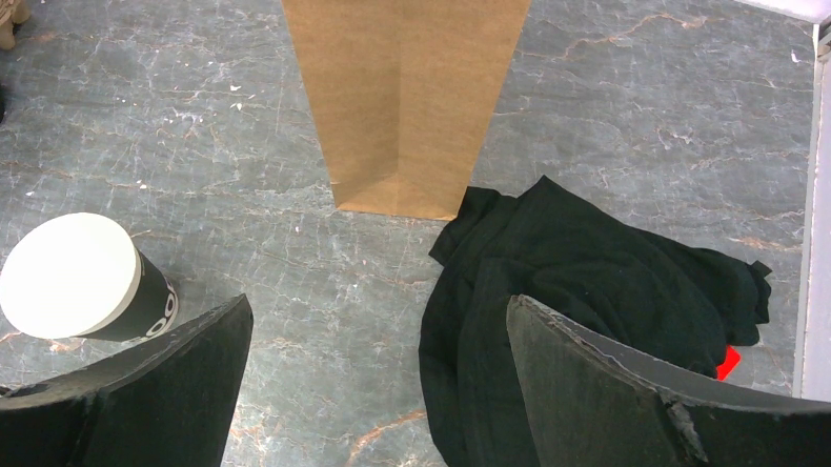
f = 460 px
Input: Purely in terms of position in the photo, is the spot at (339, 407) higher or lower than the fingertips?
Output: The spot at (339, 407) is lower in the photo.
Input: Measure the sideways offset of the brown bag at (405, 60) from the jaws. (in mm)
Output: Something like 14 millimeters to the right.
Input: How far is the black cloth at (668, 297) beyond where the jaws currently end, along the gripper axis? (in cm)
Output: Still 11.0 centimeters.
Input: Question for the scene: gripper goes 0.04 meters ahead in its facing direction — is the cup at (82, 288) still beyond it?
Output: yes
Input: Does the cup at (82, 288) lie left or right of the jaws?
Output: Looks like left.
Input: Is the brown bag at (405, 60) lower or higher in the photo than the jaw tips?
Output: The brown bag at (405, 60) is higher in the photo.
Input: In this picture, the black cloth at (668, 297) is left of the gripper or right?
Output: That's right.
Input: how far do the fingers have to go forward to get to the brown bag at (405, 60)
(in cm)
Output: Around 16.6 centimeters forward.
